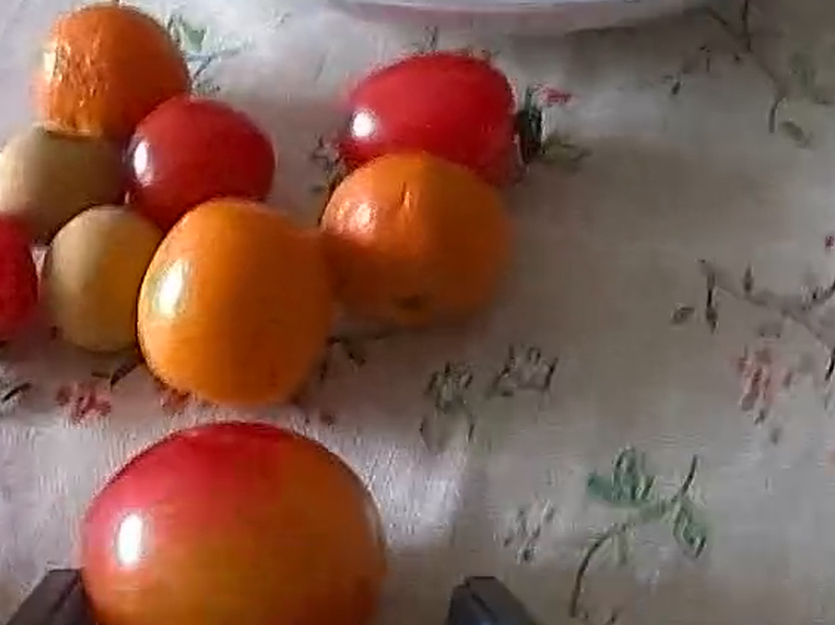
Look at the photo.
To make the red tomato near (x=195, y=147) bump the small orange near (x=417, y=234) by a sideways shove, should the shove go leftward or rightward, as the camera sees it?
(1) leftward (2) rightward
2
Sliding the red tomato near (x=195, y=147) straight sideways out of the frame, which way is the longer trip, right or left?
(1) left (2) right
2
